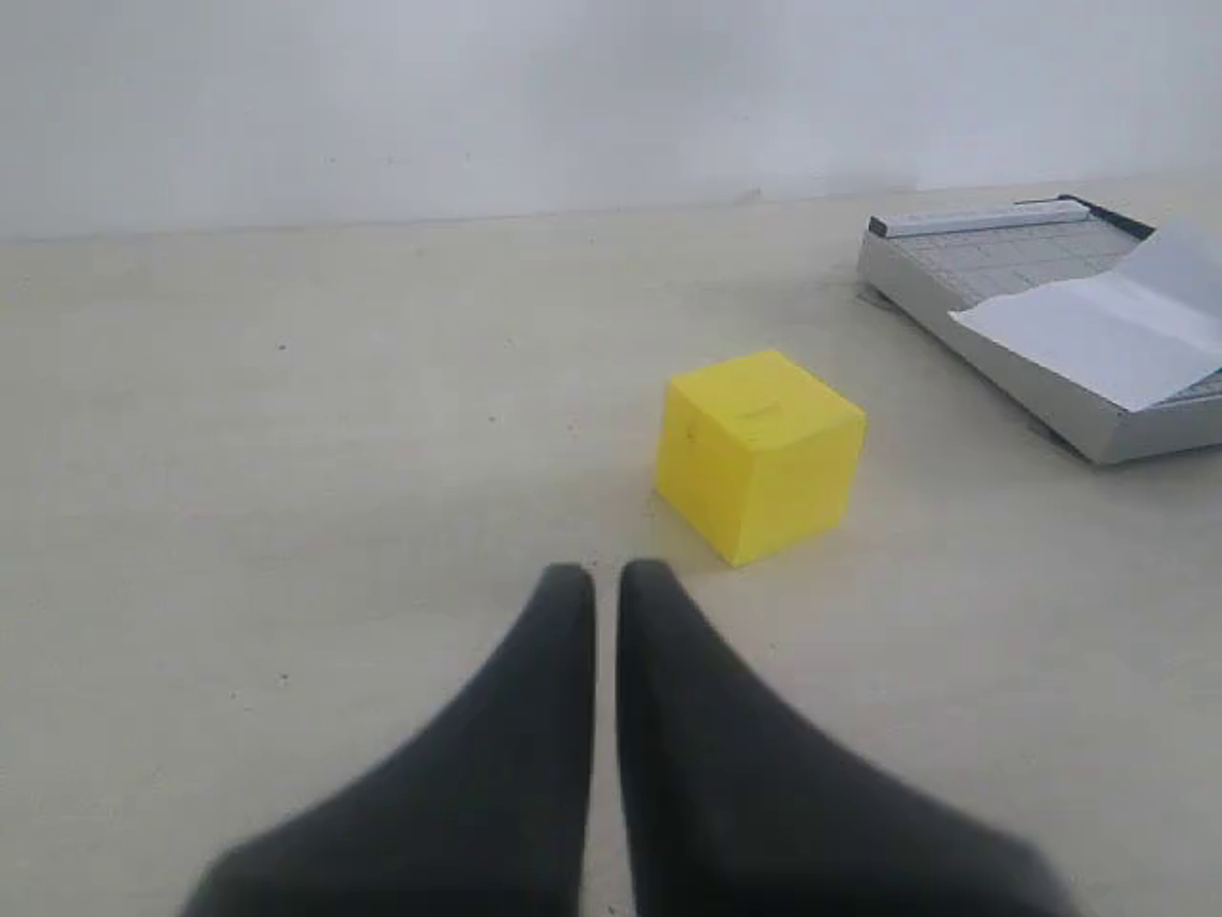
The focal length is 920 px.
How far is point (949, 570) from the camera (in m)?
0.392
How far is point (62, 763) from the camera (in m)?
0.289
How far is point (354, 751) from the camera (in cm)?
30.0
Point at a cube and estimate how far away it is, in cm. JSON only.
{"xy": [758, 455], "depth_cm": 35.6}
